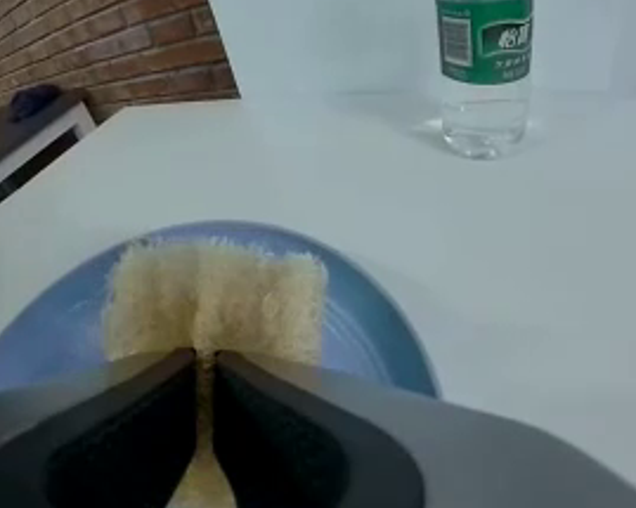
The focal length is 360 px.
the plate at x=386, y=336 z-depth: 16.4 cm
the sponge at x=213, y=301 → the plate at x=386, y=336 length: 8.3 cm
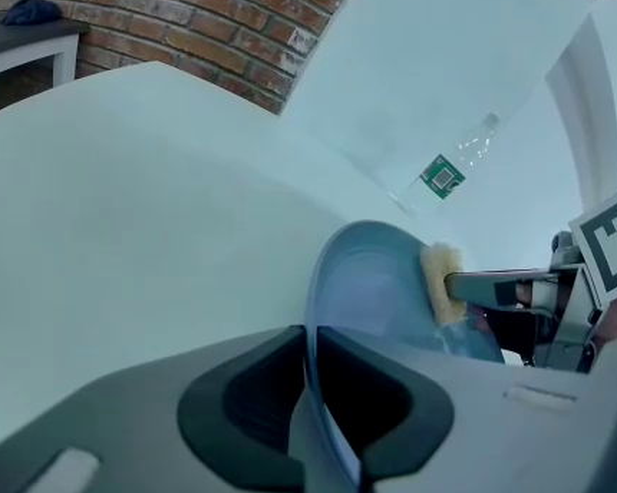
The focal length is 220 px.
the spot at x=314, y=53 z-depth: 27.6 cm
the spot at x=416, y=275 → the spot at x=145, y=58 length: 76.7 cm
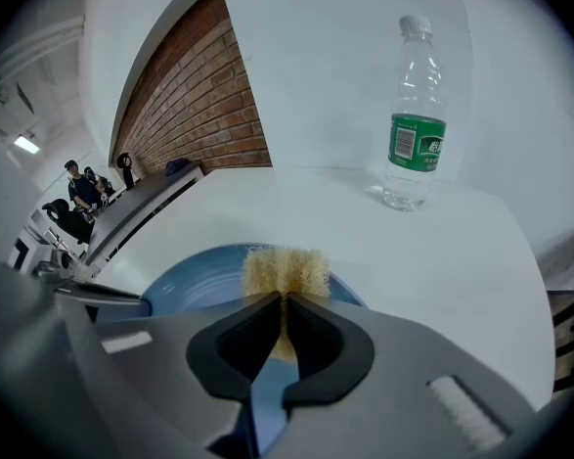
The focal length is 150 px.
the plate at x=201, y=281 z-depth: 15.0 cm
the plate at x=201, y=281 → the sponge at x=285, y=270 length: 10.3 cm
